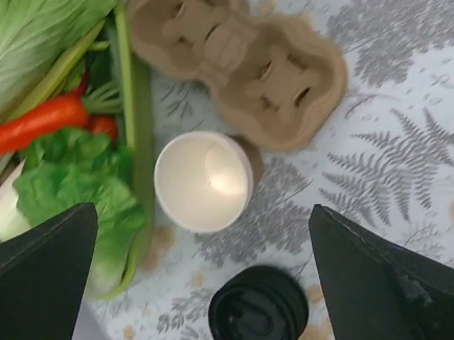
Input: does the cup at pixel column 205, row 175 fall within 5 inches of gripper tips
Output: Nope
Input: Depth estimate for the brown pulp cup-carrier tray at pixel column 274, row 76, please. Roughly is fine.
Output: About 15 inches
